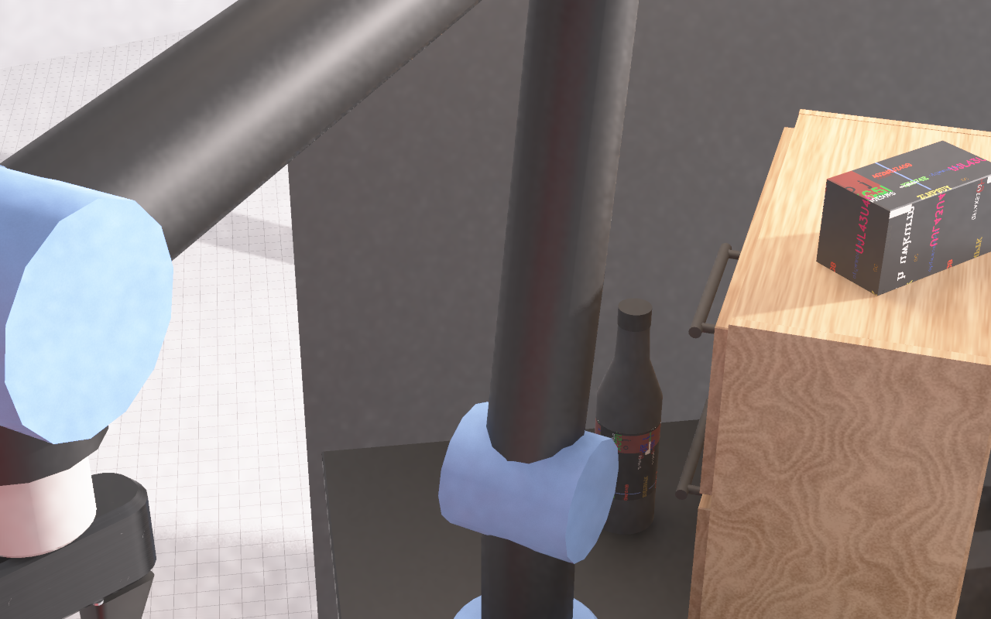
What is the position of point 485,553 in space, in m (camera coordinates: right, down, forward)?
(-0.008, 0.193, 1.227)

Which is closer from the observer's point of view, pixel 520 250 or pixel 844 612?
pixel 520 250

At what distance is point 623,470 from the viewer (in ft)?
4.666

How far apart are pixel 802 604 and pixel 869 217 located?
1.031ft

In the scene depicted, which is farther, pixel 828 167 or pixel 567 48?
pixel 828 167

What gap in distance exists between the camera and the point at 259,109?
2.308ft

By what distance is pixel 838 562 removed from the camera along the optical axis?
3.923 ft

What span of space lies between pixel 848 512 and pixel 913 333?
5.95 inches

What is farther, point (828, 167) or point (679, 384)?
point (679, 384)

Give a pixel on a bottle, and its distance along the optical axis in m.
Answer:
(632, 419), 1.393 m

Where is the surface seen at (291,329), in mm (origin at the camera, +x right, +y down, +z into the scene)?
(-407, 39, 3097)

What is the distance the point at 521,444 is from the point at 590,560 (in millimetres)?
305

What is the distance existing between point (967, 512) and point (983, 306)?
153 millimetres

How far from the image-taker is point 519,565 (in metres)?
1.206

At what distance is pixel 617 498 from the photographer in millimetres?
1440

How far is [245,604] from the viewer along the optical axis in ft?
7.852

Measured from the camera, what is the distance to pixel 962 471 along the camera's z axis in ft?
3.688

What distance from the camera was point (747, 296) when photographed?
1157mm
